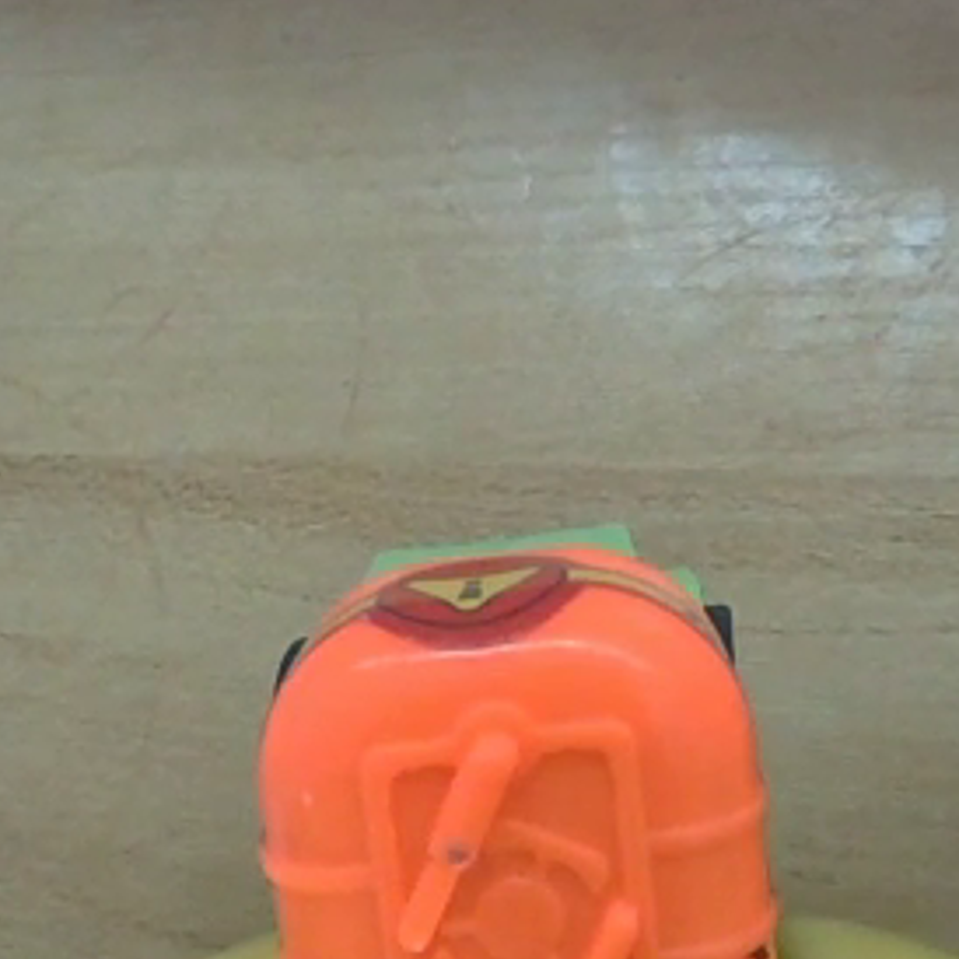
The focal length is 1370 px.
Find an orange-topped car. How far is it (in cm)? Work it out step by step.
Position in the image: (512, 785)
Endpoints: (280, 944), (770, 885)
Span in the image = √((770 - 280)² + (944 - 885)²) = 494 px
Real span ≈ 2.5 cm
Distance from the camera = focal length × real span / span in the image = 1370 × 2.5 / 494 = 6.9 cm
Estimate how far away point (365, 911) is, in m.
0.067
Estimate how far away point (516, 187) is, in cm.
13.5
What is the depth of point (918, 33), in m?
0.134
